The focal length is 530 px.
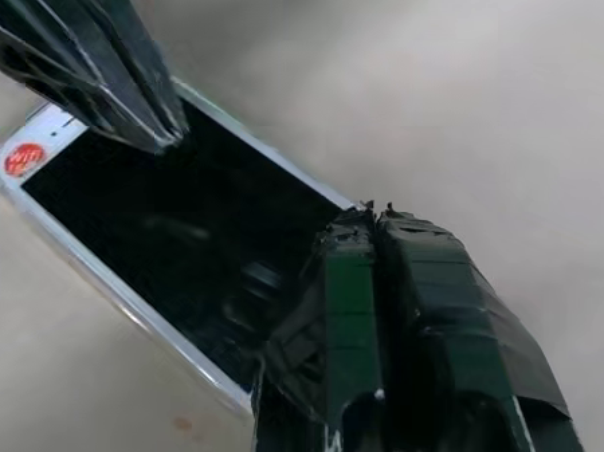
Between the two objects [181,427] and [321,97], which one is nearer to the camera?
[181,427]

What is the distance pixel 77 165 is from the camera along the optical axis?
153mm

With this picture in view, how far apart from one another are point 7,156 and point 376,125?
0.364ft

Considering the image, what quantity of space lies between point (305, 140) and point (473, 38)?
0.073 metres

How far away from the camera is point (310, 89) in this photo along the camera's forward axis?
170 millimetres

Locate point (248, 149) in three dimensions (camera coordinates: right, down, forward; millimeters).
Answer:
(-15, -23, 155)

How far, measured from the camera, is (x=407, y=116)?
0.166m

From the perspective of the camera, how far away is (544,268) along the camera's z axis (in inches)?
5.68

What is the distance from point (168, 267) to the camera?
0.142 meters

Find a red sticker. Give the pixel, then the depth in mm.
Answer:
[24,160], 156 mm

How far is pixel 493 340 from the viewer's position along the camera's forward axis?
62 millimetres

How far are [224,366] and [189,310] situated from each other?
17 mm

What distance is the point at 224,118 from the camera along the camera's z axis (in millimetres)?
160

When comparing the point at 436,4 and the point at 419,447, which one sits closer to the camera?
the point at 419,447

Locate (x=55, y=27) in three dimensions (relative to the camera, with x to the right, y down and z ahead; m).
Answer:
(-0.049, -0.040, 0.105)

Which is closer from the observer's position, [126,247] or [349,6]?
[126,247]

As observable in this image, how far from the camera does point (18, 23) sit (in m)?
0.102

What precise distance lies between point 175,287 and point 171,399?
0.090ft
